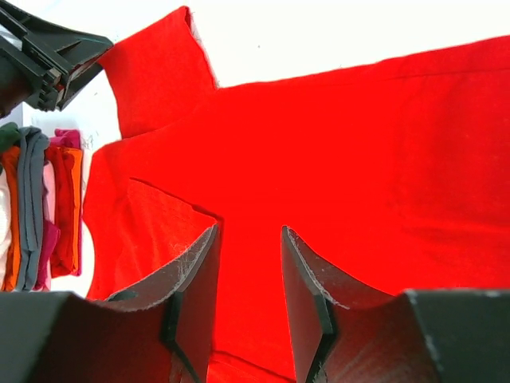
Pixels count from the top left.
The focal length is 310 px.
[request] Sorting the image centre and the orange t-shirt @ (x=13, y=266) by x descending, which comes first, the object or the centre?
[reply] the centre
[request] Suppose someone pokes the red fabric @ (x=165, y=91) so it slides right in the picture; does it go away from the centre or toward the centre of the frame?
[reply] toward the centre
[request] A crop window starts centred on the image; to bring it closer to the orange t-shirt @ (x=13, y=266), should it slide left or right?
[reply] left
